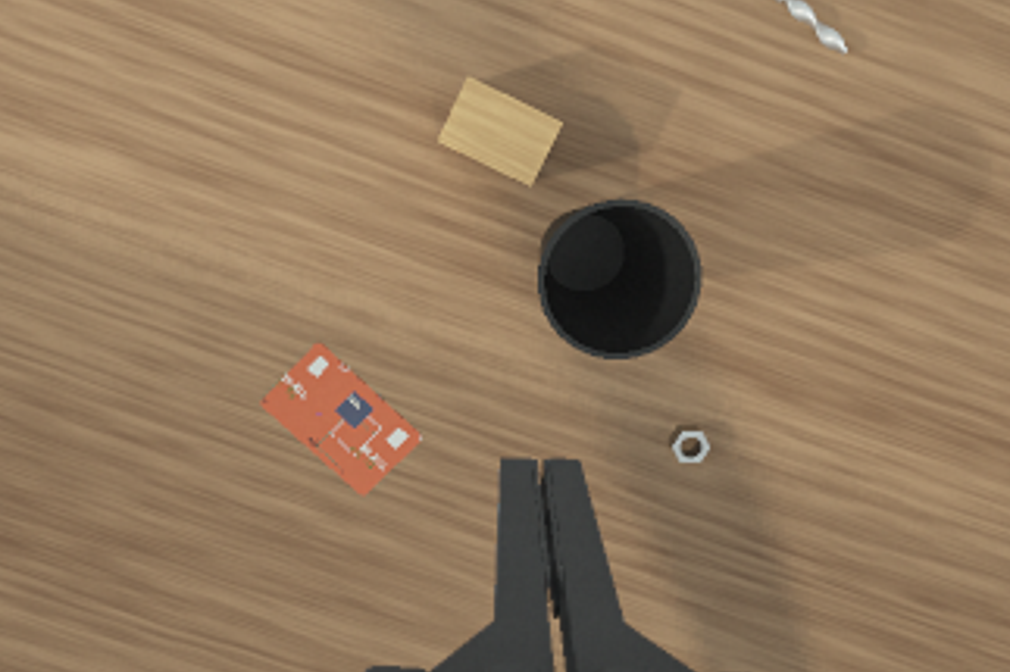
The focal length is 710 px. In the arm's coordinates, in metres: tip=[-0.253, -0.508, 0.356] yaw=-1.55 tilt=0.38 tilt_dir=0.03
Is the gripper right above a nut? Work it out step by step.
Nut: pixel (695, 451)
Where the gripper would land: (487, 252)
Error right in the image ≈ 0.125 m
Error up in the image ≈ -0.117 m
Image right, in the arm's axes = (cos(yaw), sin(yaw)) = (cos(-1.55), sin(-1.55)) = (0.021, -1.000)
Image up, in the arm's axes = (-sin(yaw), cos(yaw)) = (1.000, 0.021)
Move = error right * image right + error up * image up = 0.125 * (0.021, -1.000) + (-0.117) * (1.000, 0.021) = (-0.114, -0.127) m
New position = tip + move = (-0.253, -0.508) + (-0.114, -0.127) = (-0.367, -0.635) m
Distance to move = sqrt((-0.114)^2 + (-0.127)^2) = 0.171 m
Lined up (within 0.02 m)? 0.171 >= 0.02, so no
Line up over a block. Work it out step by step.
Block: pixel (498, 132)
Where the gripper would land: (487, 252)
Error right in the image ≈ 0.003 m
Error up in the image ≈ 0.067 m
Image right, in the arm's axes = (cos(yaw), sin(yaw)) = (cos(-1.55), sin(-1.55)) = (0.021, -1.000)
Image up, in the arm's axes = (-sin(yaw), cos(yaw)) = (1.000, 0.021)
Move = error right * image right + error up * image up = 0.003 * (0.021, -1.000) + 0.067 * (1.000, 0.021) = (0.067, -0.002) m
New position = tip + move = (-0.253, -0.508) + (0.067, -0.002) = (-0.186, -0.510) m
Distance to move = sqrt(0.067^2 + (-0.002)^2) = 0.067 m
Already lined up (within 0.02 m)? 0.067 >= 0.02, so no
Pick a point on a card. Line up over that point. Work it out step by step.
Card: pixel (342, 420)
Where the gripper would land: (487, 252)
Error right in the image ≈ -0.085 m
Error up in the image ≈ -0.102 m
Image right, in the arm's axes = (cos(yaw), sin(yaw)) = (cos(-1.55), sin(-1.55)) = (0.021, -1.000)
Image up, in the arm's axes = (-sin(yaw), cos(yaw)) = (1.000, 0.021)
Move = error right * image right + error up * image up = -0.085 * (0.021, -1.000) + (-0.102) * (1.000, 0.021) = (-0.104, 0.083) m
New position = tip + move = (-0.253, -0.508) + (-0.104, 0.083) = (-0.357, -0.425) m
Distance to move = sqrt((-0.104)^2 + 0.083^2) = 0.133 m
Already lined up (within 0.02 m)? 0.133 >= 0.02, so no
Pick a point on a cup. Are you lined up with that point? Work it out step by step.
Cup: pixel (617, 279)
Where the gripper would land: (487, 252)
Error right in the image ≈ 0.073 m
Error up in the image ≈ -0.014 m
Image right, in the arm's axes = (cos(yaw), sin(yaw)) = (cos(-1.55), sin(-1.55)) = (0.021, -1.000)
Image up, in the arm's axes = (-sin(yaw), cos(yaw)) = (1.000, 0.021)
Move = error right * image right + error up * image up = 0.073 * (0.021, -1.000) + (-0.014) * (1.000, 0.021) = (-0.012, -0.073) m
New position = tip + move = (-0.253, -0.508) + (-0.012, -0.073) = (-0.265, -0.581) m
Distance to move = sqrt((-0.012)^2 + (-0.073)^2) = 0.074 m
Lined up (within 0.02 m)? 0.074 >= 0.02, so no
